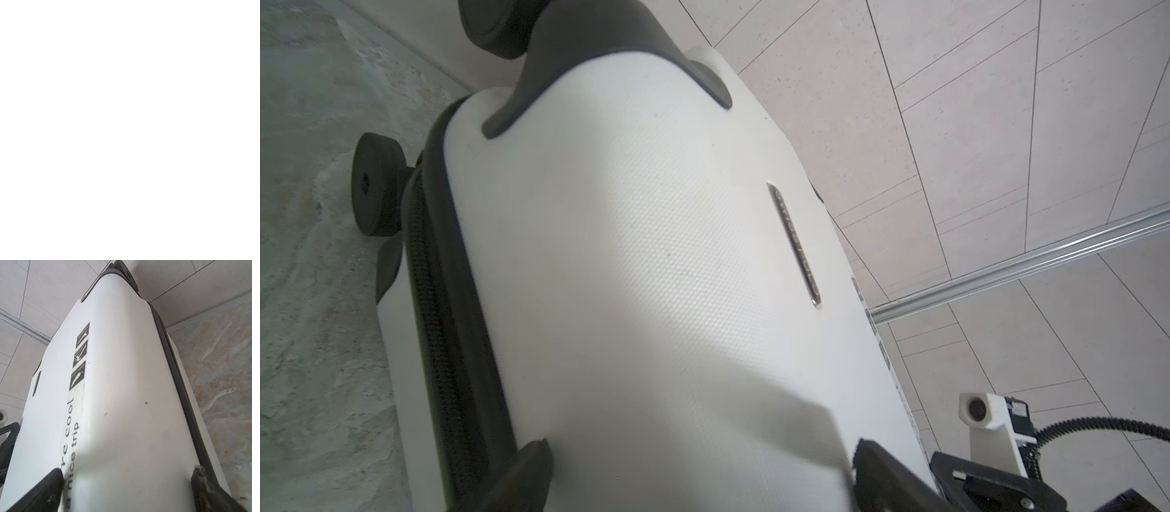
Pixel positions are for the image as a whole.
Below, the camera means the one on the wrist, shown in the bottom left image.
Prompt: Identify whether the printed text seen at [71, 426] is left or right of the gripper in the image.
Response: Left

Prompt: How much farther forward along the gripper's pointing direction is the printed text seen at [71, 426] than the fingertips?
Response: Around 0.031 metres

